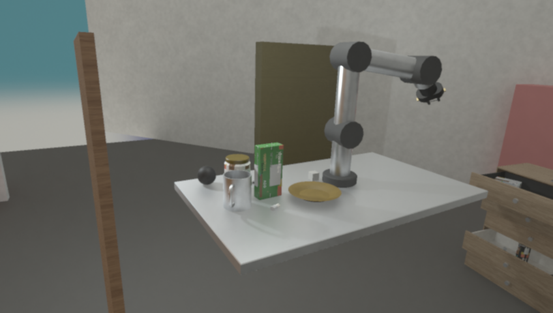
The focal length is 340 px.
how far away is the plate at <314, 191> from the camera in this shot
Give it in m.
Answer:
1.20 meters
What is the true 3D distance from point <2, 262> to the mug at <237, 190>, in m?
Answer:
2.06 meters
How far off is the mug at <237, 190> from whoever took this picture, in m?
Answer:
1.01 meters
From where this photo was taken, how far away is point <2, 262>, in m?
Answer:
2.15 meters
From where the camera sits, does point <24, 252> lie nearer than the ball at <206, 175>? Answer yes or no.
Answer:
no
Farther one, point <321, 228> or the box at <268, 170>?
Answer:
the box at <268, 170>
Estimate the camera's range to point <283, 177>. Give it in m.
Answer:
1.34 meters
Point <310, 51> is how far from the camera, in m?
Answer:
2.63 meters
